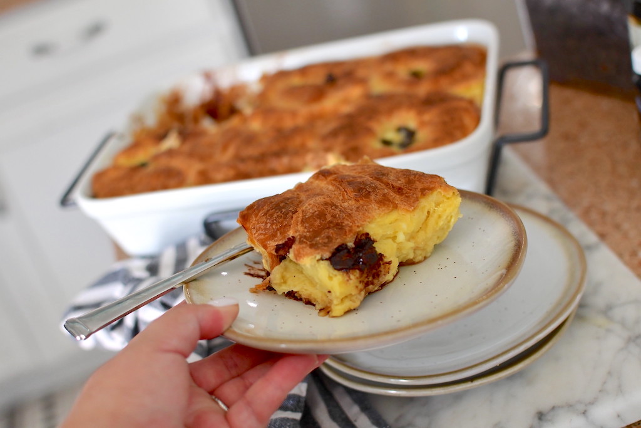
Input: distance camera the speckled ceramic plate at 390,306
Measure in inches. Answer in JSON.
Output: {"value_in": 18.2}
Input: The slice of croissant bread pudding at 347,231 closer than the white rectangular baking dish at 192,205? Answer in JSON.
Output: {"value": true}
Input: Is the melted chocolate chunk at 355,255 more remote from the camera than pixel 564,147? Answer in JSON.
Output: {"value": false}
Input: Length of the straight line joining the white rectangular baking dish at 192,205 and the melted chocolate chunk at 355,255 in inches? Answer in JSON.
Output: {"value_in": 9.2}
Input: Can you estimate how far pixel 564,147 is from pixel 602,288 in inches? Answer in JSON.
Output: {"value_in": 8.6}
